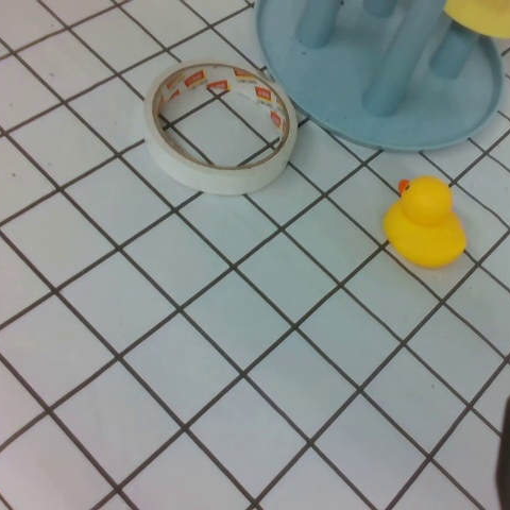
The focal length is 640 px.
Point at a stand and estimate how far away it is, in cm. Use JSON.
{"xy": [422, 121], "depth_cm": 43.5}
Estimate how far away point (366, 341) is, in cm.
34.9
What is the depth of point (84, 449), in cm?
29.2
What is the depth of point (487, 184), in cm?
42.4
